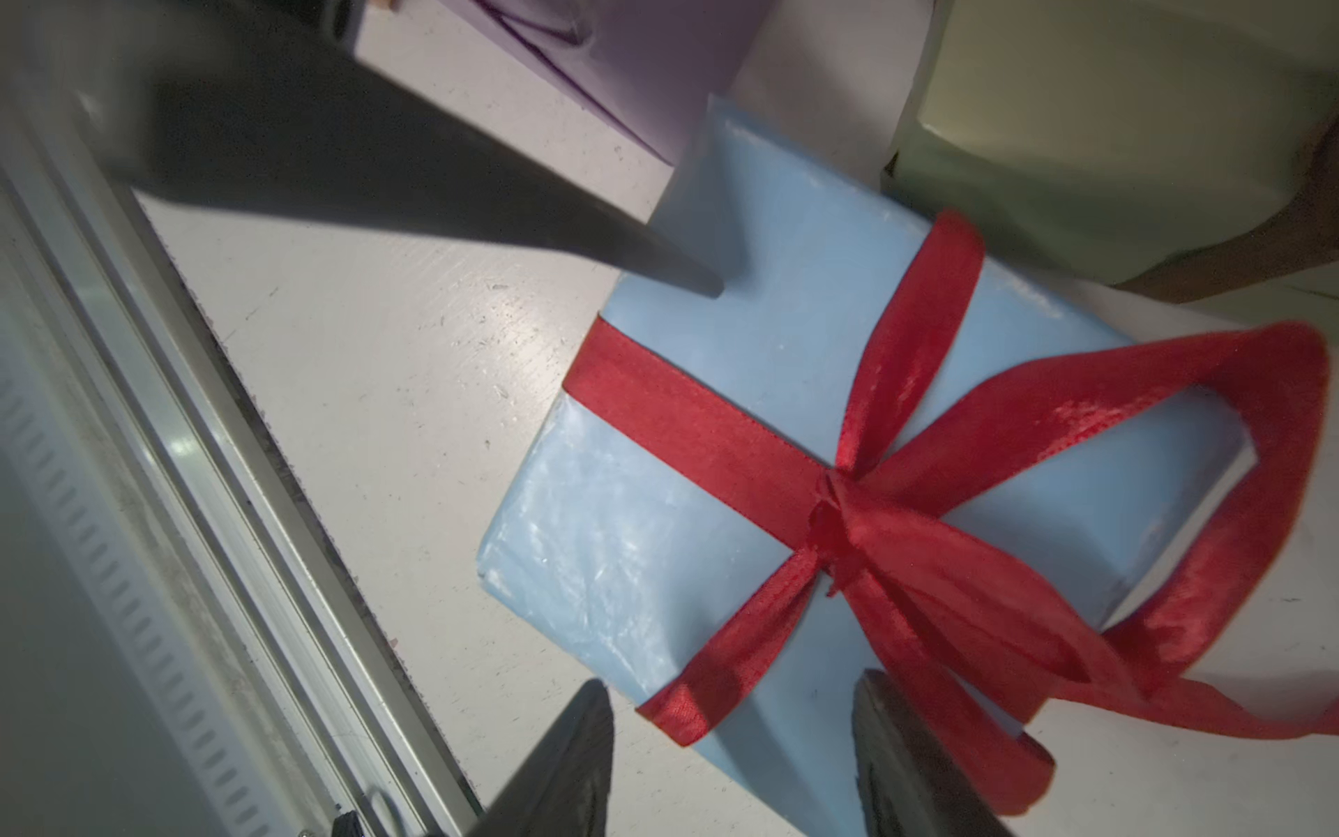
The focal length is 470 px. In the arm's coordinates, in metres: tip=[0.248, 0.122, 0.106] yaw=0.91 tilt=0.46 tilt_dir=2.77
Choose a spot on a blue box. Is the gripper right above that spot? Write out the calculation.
Blue box: at (625, 582)
Going straight down, the gripper lands at: (705, 652)
Error right in the picture ≈ -0.021 m
Error up in the picture ≈ 0.014 m
Picture right, in the arm's axes = (cos(yaw), sin(yaw)) = (cos(0.91), sin(0.91)) = (0.614, 0.790)
Picture up, in the arm's axes = (-sin(yaw), cos(yaw)) = (-0.790, 0.614)
Move = error right × picture right + error up × picture up = -0.021 × (0.614, 0.790) + 0.014 × (-0.790, 0.614) = (-0.024, -0.008) m
Goal = tip + move = (0.248, 0.122) + (-0.024, -0.008) = (0.224, 0.114) m
Distance to move = √((-0.024)² + (-0.008)²) = 0.025 m
Lined up (within 0.02 m)? 0.025 ≥ 0.02, so no
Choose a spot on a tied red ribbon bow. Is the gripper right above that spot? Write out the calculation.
Tied red ribbon bow: at (955, 608)
Going straight down, the gripper lands at: (705, 652)
Error right in the picture ≈ 0.053 m
Error up in the picture ≈ 0.016 m
Picture right, in the arm's axes = (cos(yaw), sin(yaw)) = (cos(0.91), sin(0.91)) = (0.614, 0.790)
Picture up, in the arm's axes = (-sin(yaw), cos(yaw)) = (-0.790, 0.614)
Move = error right × picture right + error up × picture up = 0.053 × (0.614, 0.790) + 0.016 × (-0.790, 0.614) = (0.020, 0.052) m
Goal = tip + move = (0.248, 0.122) + (0.020, 0.052) = (0.268, 0.174) m
Distance to move = √(0.020² + 0.052²) = 0.056 m
Lined up (within 0.02 m)? 0.056 ≥ 0.02, so no
